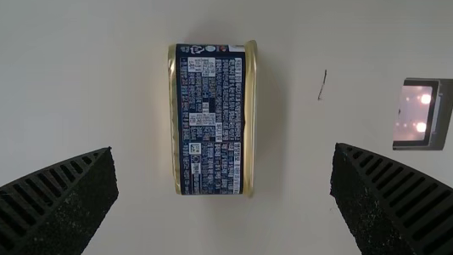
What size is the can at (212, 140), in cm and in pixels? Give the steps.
Physical size ≈ 9.1 cm
Opposite edges: (212, 45), (212, 194)
Size in the image = 194 − 45 = 149 px
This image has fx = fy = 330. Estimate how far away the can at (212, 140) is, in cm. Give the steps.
Depth = focal length × physical size ÷ size in the image = 330 × 9.1 ÷ 149 = 20.2 cm
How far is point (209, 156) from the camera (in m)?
0.204
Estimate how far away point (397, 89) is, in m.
0.273
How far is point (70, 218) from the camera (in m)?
0.095
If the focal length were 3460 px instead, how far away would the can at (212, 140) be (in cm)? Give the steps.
Depth = focal length × physical size ÷ size in the image = 3460 × 9.1 ÷ 149 = 211.3 cm
